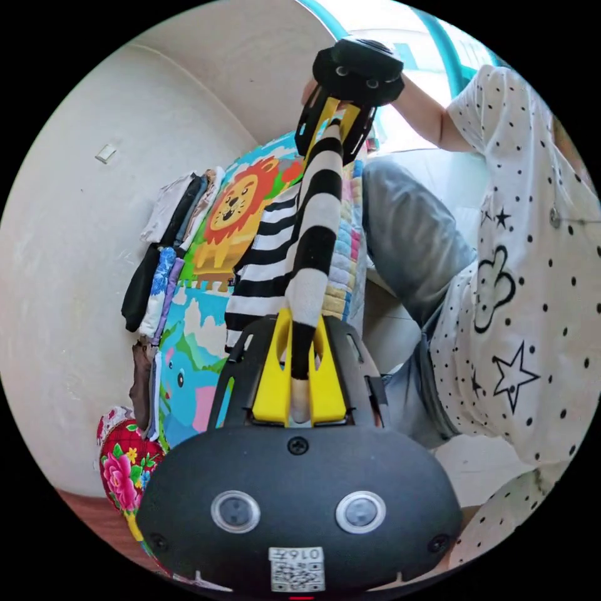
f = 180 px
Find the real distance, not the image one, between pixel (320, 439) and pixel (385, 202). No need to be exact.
About 519 millimeters.
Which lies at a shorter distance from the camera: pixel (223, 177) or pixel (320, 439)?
Pixel (320, 439) is nearer the lens.
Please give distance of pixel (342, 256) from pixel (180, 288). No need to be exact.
Roughly 708 millimeters in a straight line.
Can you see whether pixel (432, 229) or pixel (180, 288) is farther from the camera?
It would be pixel (180, 288).
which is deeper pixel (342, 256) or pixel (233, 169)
My answer is pixel (233, 169).
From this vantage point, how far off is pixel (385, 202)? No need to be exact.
Somewhere near 393 millimeters.
